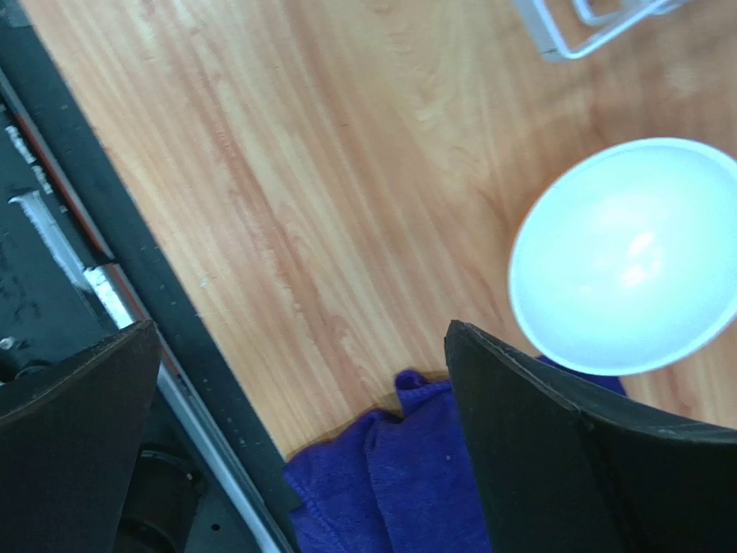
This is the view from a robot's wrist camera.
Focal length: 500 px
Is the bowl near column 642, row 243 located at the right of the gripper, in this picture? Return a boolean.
true
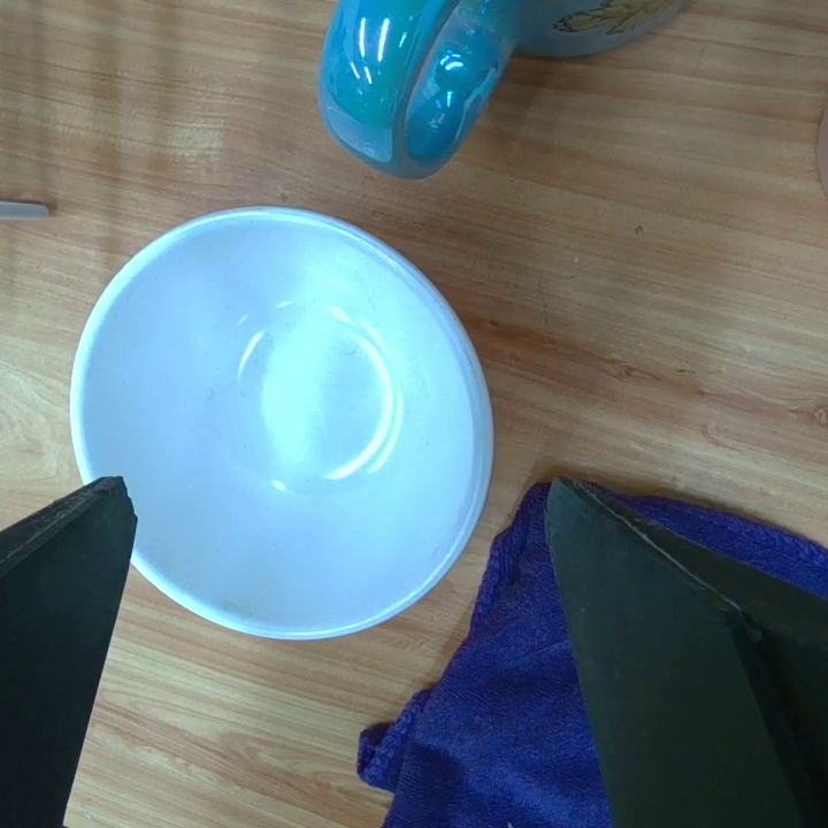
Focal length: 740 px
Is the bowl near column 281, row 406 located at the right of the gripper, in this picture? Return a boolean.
false
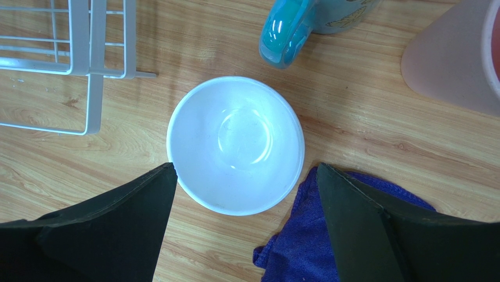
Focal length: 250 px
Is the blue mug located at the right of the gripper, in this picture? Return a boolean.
true
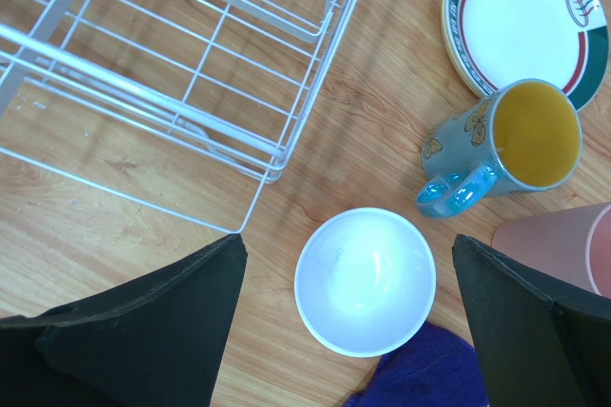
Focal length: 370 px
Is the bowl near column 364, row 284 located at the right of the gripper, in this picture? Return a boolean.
true
